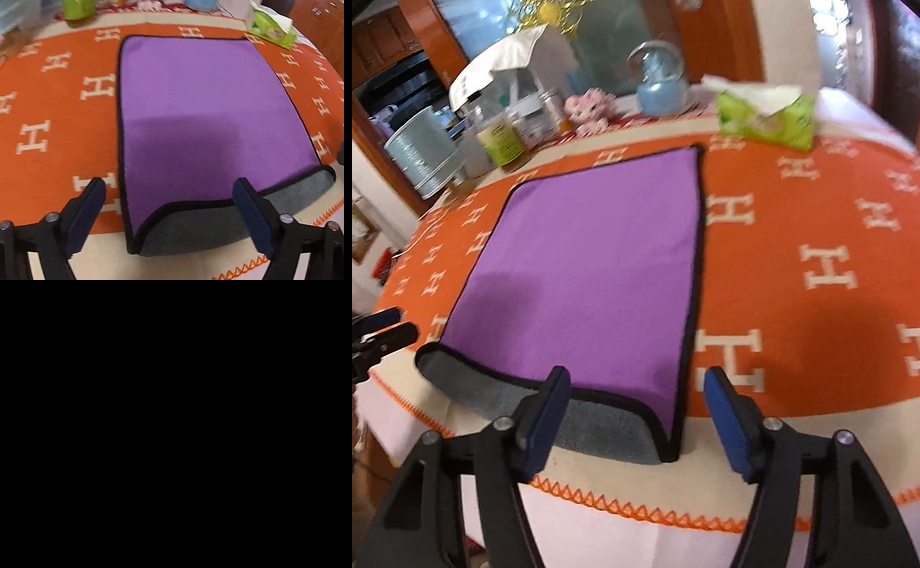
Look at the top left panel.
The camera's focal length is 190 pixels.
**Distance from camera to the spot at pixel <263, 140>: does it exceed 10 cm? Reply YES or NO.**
YES.

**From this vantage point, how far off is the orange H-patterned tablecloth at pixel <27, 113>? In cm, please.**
About 20.2 cm.

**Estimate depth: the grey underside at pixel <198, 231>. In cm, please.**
About 15.2 cm.

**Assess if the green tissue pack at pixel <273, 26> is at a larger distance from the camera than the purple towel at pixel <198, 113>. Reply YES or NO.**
YES.

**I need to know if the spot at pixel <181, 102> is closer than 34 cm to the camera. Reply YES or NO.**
YES.

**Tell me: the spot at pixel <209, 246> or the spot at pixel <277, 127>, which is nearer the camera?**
The spot at pixel <209, 246>.

